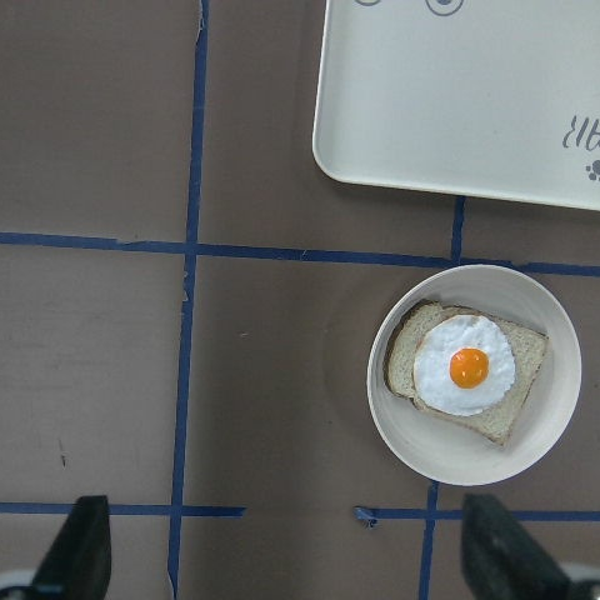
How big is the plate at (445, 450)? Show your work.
Real span ≈ 20.0 cm
Edges: (473, 265), (473, 484)
Span in the image = 484 − 265 = 219 px
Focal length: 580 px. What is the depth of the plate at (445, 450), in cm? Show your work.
Distance = focal length × real span ÷ span in the image = 580 × 20.0 ÷ 219 = 53.0 cm
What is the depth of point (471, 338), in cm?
51.1
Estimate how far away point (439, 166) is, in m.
0.519
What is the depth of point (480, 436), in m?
0.544
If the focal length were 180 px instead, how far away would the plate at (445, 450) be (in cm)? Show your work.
Distance = focal length × real span ÷ span in the image = 180 × 20.0 ÷ 219 = 16.4 cm
